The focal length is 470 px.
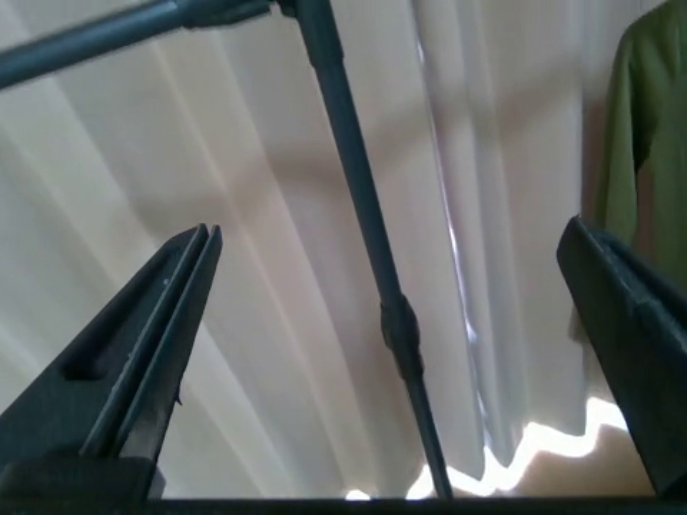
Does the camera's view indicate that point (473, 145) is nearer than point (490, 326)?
Yes

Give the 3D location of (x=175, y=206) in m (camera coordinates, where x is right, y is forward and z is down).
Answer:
(-0.210, 0.584, -0.064)

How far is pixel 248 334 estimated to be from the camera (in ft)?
2.393

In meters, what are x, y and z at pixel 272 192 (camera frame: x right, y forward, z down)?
(-0.089, 0.594, -0.083)

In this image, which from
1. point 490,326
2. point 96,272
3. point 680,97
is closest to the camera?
point 680,97

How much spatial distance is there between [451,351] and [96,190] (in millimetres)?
596

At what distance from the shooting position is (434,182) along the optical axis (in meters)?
0.619

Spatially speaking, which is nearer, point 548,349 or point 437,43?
point 437,43

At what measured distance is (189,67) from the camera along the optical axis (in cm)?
50.1

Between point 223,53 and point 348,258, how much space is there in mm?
311

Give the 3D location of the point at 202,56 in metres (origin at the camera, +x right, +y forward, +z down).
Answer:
(-0.150, 0.496, -0.215)

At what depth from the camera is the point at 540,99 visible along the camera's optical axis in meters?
0.583

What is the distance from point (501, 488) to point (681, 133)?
882 mm

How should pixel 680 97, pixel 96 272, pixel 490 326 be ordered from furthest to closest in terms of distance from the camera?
pixel 490 326
pixel 96 272
pixel 680 97

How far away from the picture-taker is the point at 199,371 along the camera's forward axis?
0.745m

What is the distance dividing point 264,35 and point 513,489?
1072mm

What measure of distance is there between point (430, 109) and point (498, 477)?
0.879m

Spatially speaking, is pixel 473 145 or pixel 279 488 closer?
pixel 473 145

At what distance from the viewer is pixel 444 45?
52.6cm

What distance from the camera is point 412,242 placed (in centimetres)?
66.8

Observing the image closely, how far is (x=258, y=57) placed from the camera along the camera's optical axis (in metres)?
0.506

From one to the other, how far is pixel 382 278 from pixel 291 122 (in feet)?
0.842

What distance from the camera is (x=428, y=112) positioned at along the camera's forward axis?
566 mm
